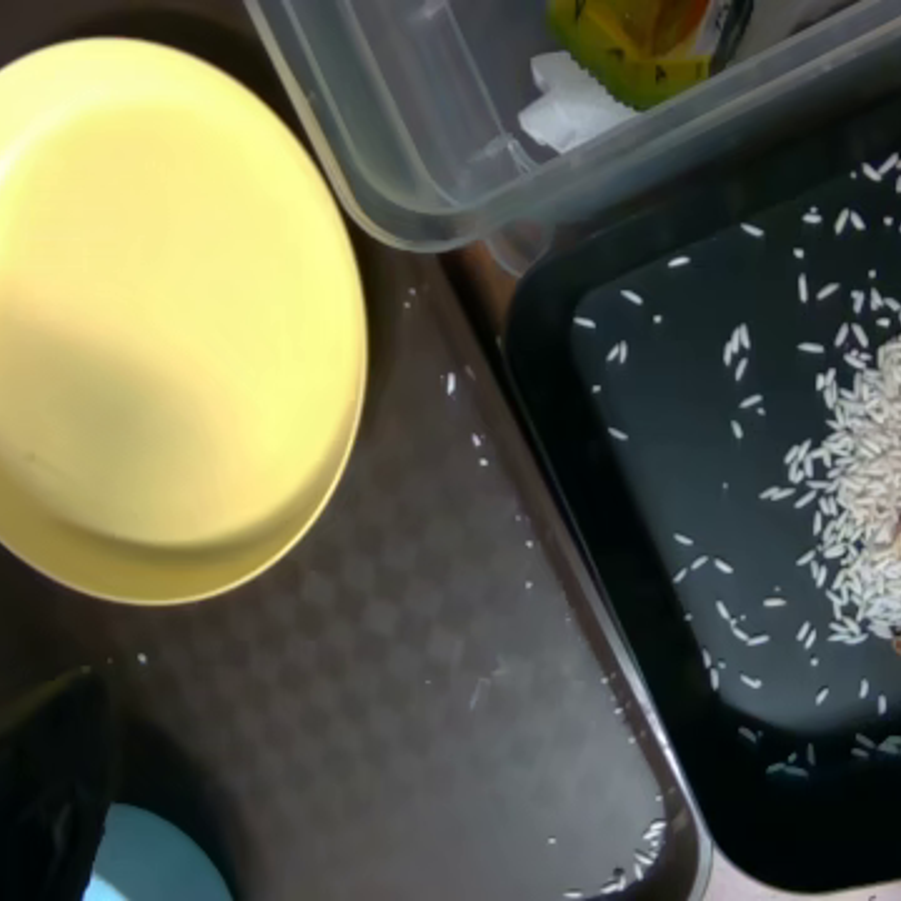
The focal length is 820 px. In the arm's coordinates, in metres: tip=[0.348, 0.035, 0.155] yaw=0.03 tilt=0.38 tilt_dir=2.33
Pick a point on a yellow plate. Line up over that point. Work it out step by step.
Yellow plate: at (128, 309)
Spot straight below the gripper: (646, 486)
Gap right in the picture ≈ -0.181 m
Gap up in the picture ≈ 0.053 m
Picture right, in the arm's axes = (cos(yaw), sin(yaw)) = (cos(0.03), sin(0.03)) = (1.000, 0.030)
Picture up, in the arm's axes = (-sin(yaw), cos(yaw)) = (-0.030, 1.000)
Move = gap right × picture right + gap up × picture up = -0.181 × (1.000, 0.030) + 0.053 × (-0.030, 1.000) = (-0.183, 0.048) m
Target = tip + move = (0.348, 0.035) + (-0.183, 0.048) = (0.165, 0.083) m
Length of the move = √((-0.183)² + 0.048²) = 0.189 m
Lined up to begin with (within 0.02 m)? 0.189 ≥ 0.02, so no
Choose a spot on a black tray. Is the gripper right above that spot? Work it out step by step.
Black tray: at (824, 834)
Spot straight below the gripper: (646, 486)
Gap right in the picture ≈ 0.058 m
Gap up in the picture ≈ -0.106 m
Picture right, in the arm's axes = (cos(yaw), sin(yaw)) = (cos(0.03), sin(0.03)) = (1.000, 0.030)
Picture up, in the arm's axes = (-sin(yaw), cos(yaw)) = (-0.030, 1.000)
Move = gap right × picture right + gap up × picture up = 0.058 × (1.000, 0.030) + (-0.106) × (-0.030, 1.000) = (0.061, -0.104) m
Target = tip + move = (0.348, 0.035) + (0.061, -0.104) = (0.409, -0.069) m
Length of the move = √(0.061² + (-0.104)²) = 0.121 m
Lined up (within 0.02 m)? 0.121 ≥ 0.02, so no
